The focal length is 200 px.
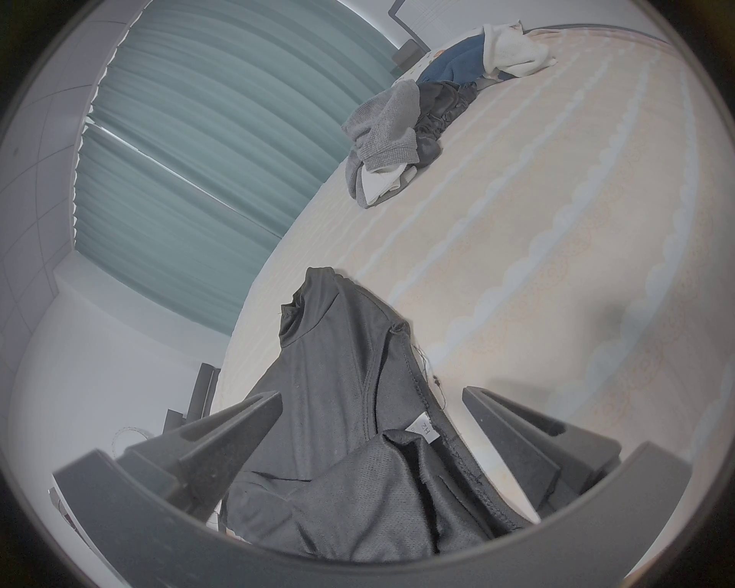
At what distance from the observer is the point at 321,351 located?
246mm

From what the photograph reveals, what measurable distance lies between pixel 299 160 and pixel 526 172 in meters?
1.547

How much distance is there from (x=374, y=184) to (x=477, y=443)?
13.64 inches

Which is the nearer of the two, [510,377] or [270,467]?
[510,377]

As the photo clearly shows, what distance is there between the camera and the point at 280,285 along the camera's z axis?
605mm

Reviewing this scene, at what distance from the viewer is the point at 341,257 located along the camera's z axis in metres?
0.335

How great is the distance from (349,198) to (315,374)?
0.427 m

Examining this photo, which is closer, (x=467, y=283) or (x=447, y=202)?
(x=467, y=283)

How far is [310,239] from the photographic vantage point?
0.585 metres

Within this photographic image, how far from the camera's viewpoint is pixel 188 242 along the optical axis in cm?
140.8

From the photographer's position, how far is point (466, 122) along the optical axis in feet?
0.810

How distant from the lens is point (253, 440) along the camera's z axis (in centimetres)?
6.3

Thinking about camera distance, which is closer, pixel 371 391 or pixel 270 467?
pixel 371 391

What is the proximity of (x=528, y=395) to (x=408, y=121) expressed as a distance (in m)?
0.371

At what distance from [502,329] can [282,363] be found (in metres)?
0.320

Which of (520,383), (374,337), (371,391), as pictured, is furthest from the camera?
(374,337)

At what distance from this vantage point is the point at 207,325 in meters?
2.094

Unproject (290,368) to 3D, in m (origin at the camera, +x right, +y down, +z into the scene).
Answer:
(-0.120, 0.115, 0.286)

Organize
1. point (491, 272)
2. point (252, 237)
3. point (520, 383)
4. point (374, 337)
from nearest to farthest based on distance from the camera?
point (520, 383) → point (491, 272) → point (374, 337) → point (252, 237)

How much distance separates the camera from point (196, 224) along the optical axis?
52.43 inches

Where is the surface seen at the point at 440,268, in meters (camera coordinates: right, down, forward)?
(0.065, -0.023, 0.170)

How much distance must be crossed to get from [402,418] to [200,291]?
2.478 metres

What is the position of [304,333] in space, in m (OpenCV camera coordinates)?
(-0.099, 0.062, 0.301)
